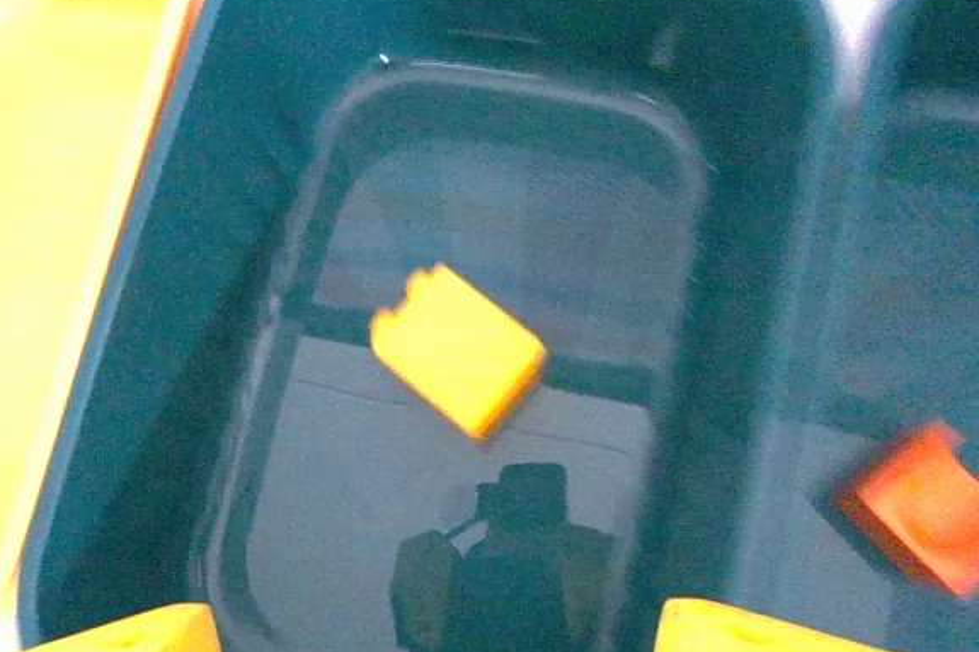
A guess about which side of the orange-red brick seen at (911, 503) the yellow brick seen at (457, 349) is on turned out incorrect. Which side was guessed, right or left?
right

If this image were split down the middle into two tiles, which tile would hold the orange-red brick seen at (911, 503), left or right?
right

